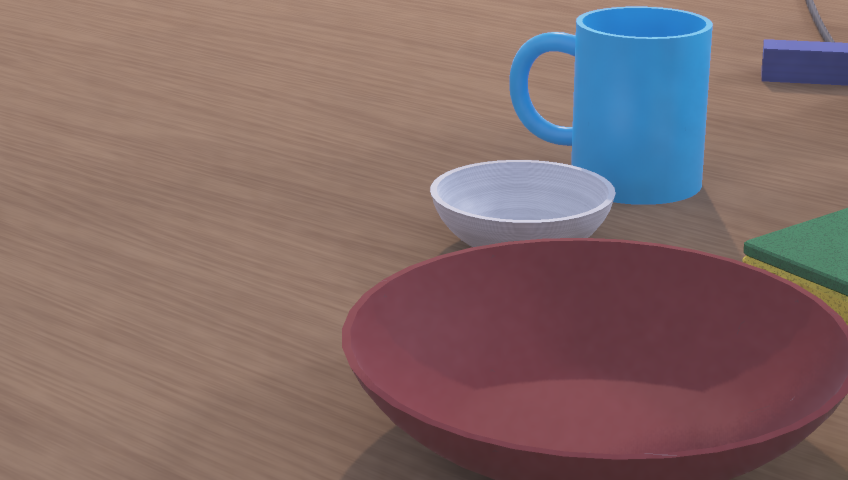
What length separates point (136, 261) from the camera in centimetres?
70.4

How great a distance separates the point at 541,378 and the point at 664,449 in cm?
6.7

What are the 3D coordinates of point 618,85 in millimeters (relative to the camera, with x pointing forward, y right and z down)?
(752, 94, -75)

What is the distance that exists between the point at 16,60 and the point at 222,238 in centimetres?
36.7

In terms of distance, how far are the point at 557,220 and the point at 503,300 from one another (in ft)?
0.25

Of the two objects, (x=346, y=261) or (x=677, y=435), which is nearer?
(x=677, y=435)

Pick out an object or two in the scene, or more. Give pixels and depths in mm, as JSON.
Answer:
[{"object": "mug", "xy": [630, 99], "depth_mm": 752}]

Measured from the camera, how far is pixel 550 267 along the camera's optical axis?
0.62m

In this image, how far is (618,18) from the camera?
0.80m

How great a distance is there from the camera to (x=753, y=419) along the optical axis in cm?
54.5

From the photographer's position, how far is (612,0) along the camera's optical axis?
3.897ft

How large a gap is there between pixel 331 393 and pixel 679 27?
1.036ft

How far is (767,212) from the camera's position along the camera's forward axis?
0.76 meters

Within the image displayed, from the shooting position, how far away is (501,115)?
2.989 ft

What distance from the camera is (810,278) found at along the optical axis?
24.70 inches

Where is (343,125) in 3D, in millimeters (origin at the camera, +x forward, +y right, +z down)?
(894, -46, -66)

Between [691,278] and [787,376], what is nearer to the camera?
[787,376]

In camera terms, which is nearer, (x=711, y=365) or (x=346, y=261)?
(x=711, y=365)
